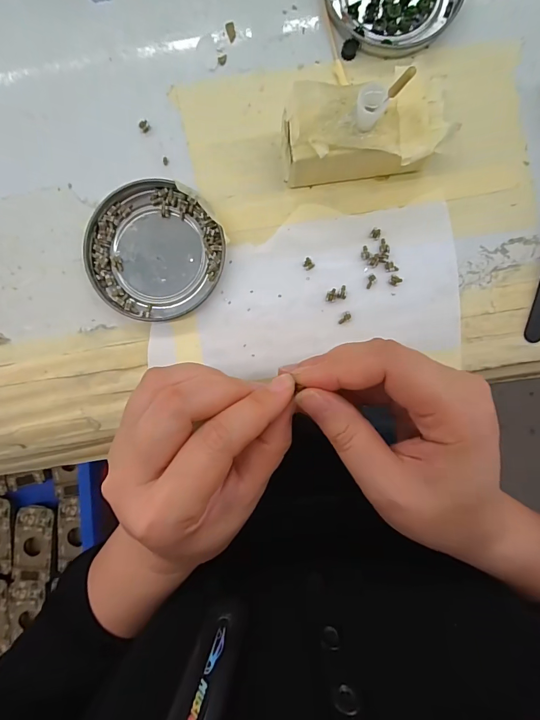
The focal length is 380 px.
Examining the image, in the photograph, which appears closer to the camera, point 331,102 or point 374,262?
point 331,102

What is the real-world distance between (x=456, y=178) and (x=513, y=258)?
5.7 cm

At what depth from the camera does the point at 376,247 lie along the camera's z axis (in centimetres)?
22.4

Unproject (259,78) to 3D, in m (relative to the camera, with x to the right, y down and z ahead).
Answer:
(-0.006, -0.168, 0.227)

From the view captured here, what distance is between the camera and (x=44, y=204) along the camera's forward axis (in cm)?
23.2

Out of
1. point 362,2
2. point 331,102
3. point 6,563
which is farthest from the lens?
point 6,563

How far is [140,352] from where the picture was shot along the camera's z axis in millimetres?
227

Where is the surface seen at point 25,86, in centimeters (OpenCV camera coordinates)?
(-14.6, -16.3, 22.8)

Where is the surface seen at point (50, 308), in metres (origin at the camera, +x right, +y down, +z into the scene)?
(-0.133, -0.031, 0.230)

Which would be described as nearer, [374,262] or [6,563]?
[374,262]

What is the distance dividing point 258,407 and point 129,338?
109mm

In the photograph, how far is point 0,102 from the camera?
229mm

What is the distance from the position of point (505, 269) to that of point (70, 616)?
339 millimetres

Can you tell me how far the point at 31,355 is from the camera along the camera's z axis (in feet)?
0.75

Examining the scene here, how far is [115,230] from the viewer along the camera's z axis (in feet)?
0.75

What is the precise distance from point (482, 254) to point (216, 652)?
249 millimetres

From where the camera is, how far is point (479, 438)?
15.2 cm

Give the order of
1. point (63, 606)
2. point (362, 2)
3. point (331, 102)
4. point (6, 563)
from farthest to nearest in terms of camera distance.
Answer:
1. point (6, 563)
2. point (63, 606)
3. point (362, 2)
4. point (331, 102)

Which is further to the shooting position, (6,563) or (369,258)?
(6,563)

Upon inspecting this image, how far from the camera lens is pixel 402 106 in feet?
0.63

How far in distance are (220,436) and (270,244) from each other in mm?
126

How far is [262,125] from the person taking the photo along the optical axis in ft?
0.75

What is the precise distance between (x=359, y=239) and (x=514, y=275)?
9.3cm
